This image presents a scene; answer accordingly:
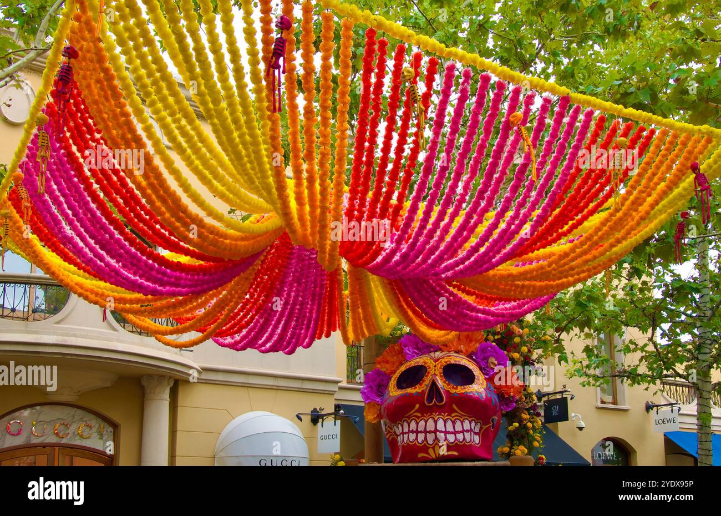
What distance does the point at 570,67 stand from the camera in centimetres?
789

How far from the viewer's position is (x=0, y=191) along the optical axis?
3631 millimetres

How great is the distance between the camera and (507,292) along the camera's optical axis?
436 cm

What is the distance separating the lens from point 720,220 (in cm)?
650

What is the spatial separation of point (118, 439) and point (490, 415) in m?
8.76

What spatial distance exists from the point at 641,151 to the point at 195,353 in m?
10.9

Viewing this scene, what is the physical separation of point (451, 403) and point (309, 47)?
3530mm

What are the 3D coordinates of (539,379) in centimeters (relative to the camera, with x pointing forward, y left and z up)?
(1592, -397, -269)

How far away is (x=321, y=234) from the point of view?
3584 mm

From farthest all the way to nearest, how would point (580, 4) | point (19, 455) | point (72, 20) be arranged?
1. point (19, 455)
2. point (580, 4)
3. point (72, 20)

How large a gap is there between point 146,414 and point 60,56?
10.6 m

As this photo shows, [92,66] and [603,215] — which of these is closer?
[92,66]

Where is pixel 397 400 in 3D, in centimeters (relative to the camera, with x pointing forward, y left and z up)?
(592, -30, -118)

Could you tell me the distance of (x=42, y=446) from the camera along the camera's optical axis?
38.1 ft

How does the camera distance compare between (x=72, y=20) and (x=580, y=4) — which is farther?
(x=580, y=4)

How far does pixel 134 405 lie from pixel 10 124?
532 cm

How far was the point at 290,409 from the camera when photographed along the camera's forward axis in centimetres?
1479

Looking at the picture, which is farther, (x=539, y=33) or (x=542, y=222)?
(x=539, y=33)

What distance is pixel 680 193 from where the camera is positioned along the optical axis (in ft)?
13.2

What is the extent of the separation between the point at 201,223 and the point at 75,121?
78 centimetres

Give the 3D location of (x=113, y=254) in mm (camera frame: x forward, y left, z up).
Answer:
(3664, 1263, 18)

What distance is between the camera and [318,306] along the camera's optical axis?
14.8 ft

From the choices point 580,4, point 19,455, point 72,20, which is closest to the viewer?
point 72,20
